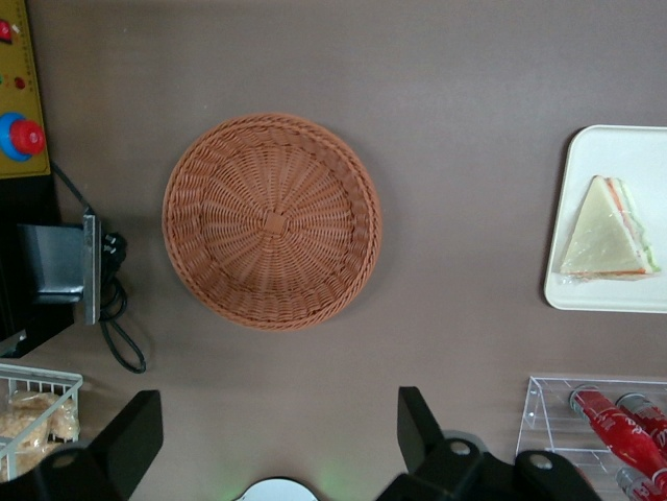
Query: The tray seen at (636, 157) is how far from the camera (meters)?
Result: approximately 0.555 meters
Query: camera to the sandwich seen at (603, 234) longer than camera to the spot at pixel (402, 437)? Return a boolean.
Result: true
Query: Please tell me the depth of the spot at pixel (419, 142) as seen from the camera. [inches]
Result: approximately 22.0 inches
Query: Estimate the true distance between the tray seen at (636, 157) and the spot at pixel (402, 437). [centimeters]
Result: approximately 60.5 centimeters
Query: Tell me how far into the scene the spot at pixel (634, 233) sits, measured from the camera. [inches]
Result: approximately 22.3 inches
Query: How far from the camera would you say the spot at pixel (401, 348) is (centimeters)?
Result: approximately 64.1 centimeters
